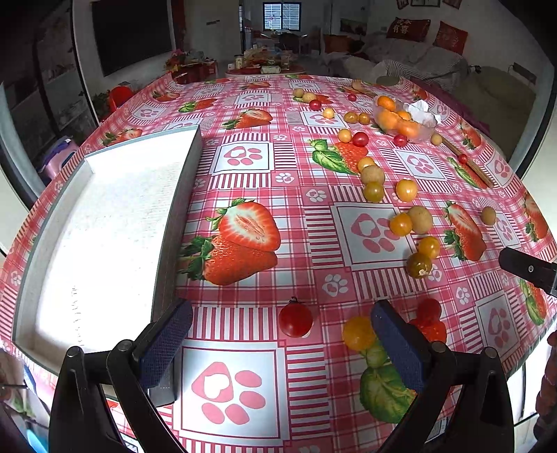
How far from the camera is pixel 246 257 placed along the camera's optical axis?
0.547 ft

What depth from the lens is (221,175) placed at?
0.224 meters

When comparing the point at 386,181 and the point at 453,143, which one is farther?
the point at 453,143

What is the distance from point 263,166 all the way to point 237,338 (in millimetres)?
181

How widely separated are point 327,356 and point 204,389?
0.084 meters

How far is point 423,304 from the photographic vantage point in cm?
12.9

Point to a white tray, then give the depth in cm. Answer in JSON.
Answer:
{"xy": [104, 223], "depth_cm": 18.0}

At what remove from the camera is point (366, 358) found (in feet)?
0.394

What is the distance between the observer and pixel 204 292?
0.148 meters

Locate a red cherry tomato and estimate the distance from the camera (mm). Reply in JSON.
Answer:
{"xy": [295, 320], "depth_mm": 122}

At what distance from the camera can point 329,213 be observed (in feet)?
0.635

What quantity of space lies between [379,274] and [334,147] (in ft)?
0.605

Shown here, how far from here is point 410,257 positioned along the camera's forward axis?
15.0 centimetres

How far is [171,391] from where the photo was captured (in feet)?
0.326

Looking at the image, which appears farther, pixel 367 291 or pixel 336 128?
pixel 336 128

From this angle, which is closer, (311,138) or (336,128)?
(311,138)

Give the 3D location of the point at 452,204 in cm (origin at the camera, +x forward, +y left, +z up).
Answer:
(20.8, -21.9, 4.3)

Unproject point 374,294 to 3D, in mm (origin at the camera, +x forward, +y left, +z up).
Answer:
(147, -71, -43)

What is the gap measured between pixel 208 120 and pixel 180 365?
36.6 cm
